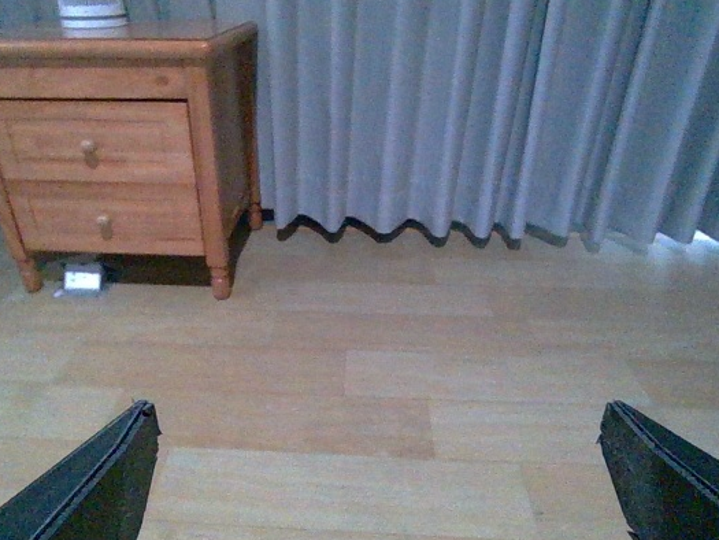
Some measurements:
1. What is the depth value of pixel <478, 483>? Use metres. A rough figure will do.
0.75 metres
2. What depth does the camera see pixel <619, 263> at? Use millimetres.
1341 millimetres
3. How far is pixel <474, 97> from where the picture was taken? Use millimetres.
1215 millimetres
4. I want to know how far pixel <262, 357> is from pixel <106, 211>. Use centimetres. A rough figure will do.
42 centimetres
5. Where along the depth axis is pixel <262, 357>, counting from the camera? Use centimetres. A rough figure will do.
97 centimetres
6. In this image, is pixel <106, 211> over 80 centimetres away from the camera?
yes
